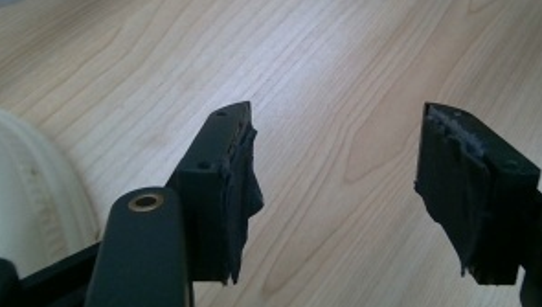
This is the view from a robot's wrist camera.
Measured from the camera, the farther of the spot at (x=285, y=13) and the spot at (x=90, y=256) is the spot at (x=285, y=13).
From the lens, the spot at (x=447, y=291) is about 17.1 cm away.
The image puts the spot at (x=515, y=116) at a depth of 20.0 cm.
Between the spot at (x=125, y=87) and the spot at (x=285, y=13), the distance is 8.7 cm.
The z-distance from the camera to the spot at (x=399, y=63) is 20.2 cm.
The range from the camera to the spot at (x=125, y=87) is 18.5 cm.
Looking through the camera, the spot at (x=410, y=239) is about 17.6 cm away.
